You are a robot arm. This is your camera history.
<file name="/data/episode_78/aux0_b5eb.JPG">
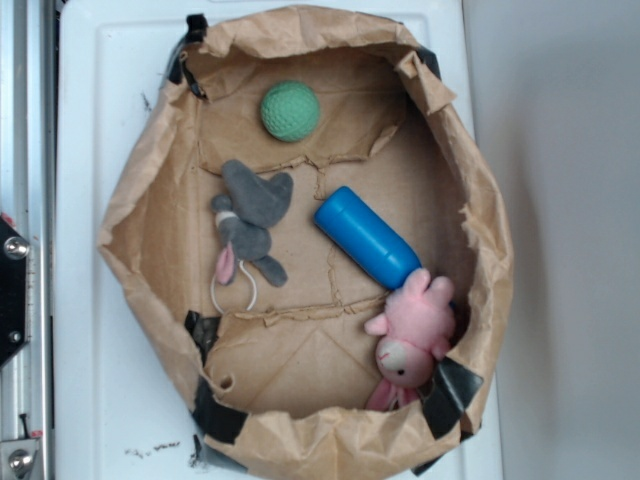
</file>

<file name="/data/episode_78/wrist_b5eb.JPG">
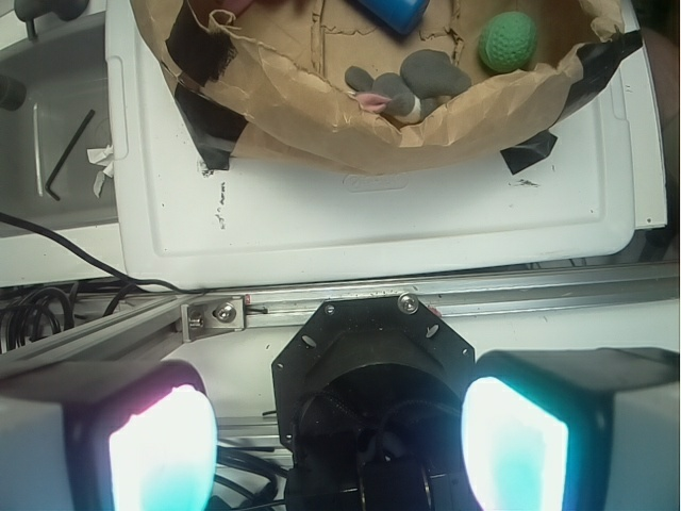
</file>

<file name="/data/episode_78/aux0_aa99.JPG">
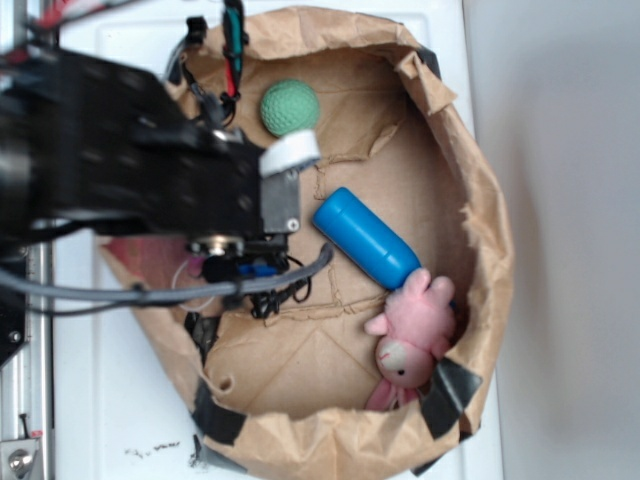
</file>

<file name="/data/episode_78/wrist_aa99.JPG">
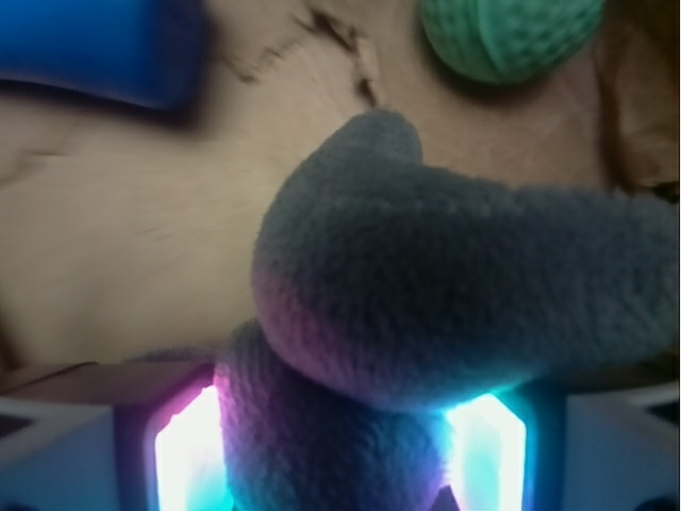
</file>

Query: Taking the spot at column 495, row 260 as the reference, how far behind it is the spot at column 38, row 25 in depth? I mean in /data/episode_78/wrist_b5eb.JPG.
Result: ~59 mm
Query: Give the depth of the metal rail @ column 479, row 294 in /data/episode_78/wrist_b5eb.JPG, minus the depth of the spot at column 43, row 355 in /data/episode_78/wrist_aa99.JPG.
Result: 198 mm
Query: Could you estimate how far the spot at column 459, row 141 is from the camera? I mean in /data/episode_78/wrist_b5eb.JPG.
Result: ~156 mm
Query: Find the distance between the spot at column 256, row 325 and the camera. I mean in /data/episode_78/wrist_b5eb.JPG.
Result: ~296 mm
